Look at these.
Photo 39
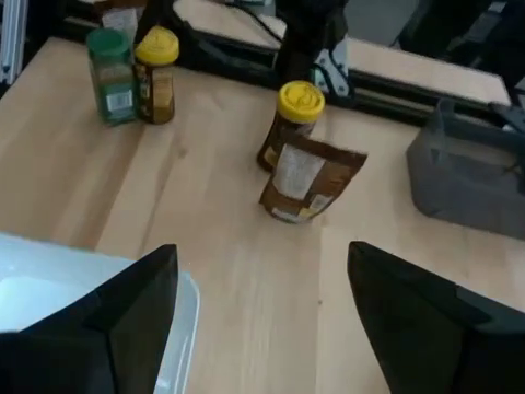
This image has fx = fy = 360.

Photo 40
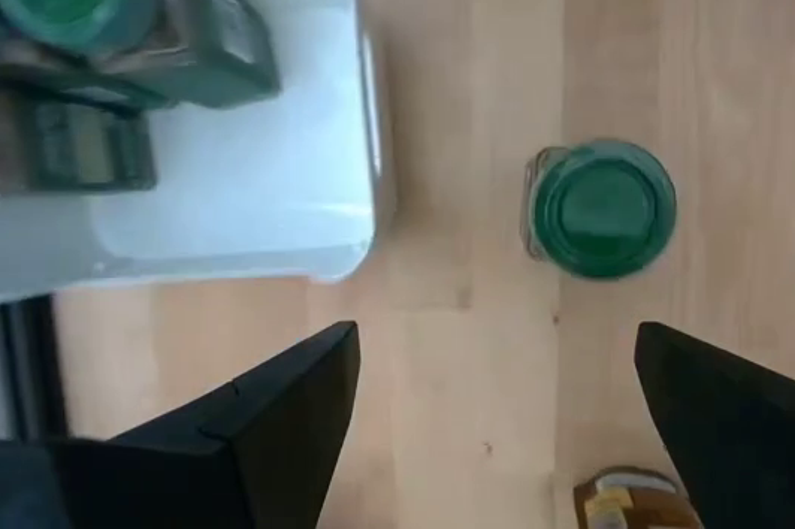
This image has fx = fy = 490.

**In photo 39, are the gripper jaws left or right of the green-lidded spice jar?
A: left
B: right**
B

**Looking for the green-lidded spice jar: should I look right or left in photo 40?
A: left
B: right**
B

